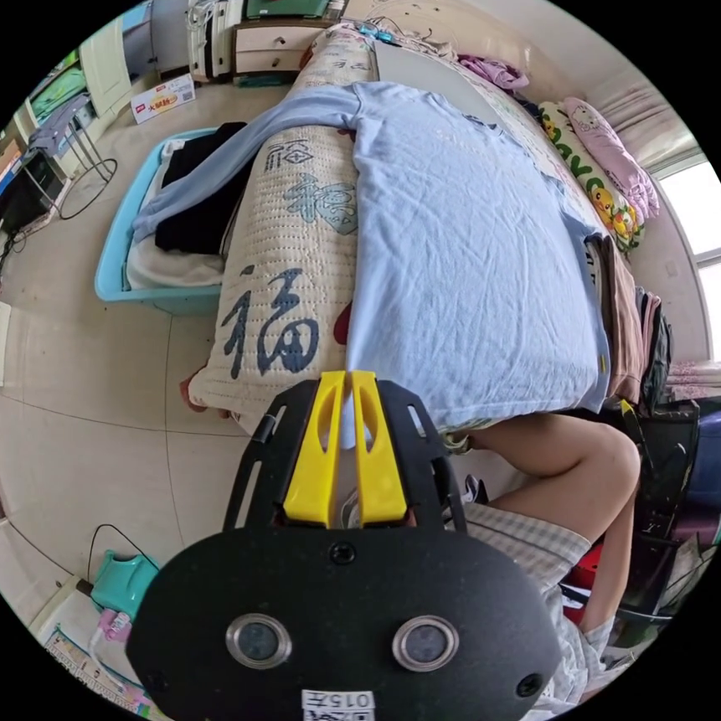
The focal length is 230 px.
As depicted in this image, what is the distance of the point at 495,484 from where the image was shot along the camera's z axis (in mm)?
821

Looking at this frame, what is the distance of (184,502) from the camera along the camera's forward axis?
0.519 meters

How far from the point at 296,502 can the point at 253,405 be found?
0.504ft

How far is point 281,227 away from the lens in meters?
0.201

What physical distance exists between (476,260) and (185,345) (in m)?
0.741

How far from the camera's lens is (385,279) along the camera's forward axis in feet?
0.653

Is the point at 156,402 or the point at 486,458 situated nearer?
the point at 156,402

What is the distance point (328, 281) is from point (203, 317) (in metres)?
0.604

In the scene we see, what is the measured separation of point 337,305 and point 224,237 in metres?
0.394

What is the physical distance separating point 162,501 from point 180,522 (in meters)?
0.091

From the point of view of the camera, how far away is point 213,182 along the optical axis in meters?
0.302

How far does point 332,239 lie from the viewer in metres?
0.215

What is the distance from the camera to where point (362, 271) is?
0.647ft

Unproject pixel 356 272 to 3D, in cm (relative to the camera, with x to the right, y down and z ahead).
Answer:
(-0.3, -7.8, 20.1)

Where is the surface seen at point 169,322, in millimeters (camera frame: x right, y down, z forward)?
(-584, -121, 570)

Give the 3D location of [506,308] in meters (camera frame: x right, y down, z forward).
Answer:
(0.177, -0.063, 0.251)

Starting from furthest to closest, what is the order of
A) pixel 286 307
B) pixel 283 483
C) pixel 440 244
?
pixel 440 244 > pixel 286 307 > pixel 283 483

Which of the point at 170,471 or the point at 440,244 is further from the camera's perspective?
the point at 170,471

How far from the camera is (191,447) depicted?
1.818 ft

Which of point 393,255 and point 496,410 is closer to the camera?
point 393,255

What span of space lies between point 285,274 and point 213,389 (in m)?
0.133

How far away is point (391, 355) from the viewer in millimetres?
196

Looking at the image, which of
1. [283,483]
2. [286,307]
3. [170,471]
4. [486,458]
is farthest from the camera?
[486,458]
